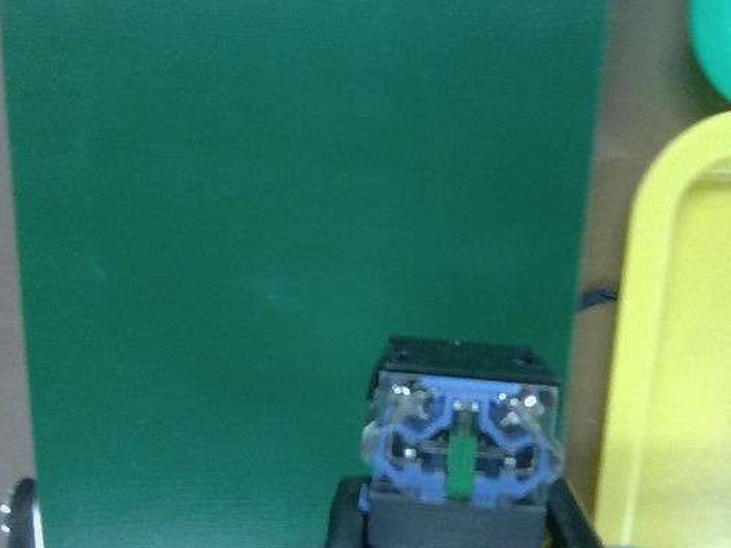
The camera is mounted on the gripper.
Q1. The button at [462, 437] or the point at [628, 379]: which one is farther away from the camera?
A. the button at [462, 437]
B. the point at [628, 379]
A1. B

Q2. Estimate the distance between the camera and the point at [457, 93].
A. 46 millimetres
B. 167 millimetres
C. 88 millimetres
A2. B

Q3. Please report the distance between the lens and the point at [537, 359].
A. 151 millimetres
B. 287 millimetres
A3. A

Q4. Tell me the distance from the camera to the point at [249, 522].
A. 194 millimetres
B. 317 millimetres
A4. A

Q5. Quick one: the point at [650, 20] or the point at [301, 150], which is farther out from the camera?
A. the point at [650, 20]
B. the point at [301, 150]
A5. A

